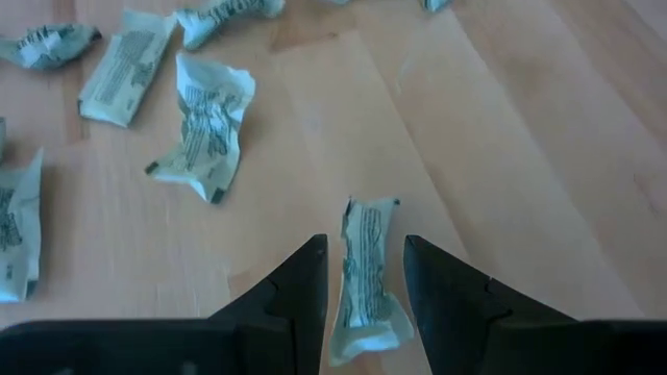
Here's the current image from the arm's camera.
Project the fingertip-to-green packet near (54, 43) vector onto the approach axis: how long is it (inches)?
Around 2.7 inches to go.
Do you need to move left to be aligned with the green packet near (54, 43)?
yes
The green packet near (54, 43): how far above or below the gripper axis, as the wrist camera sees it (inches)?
2.6 inches up in the tool frame.
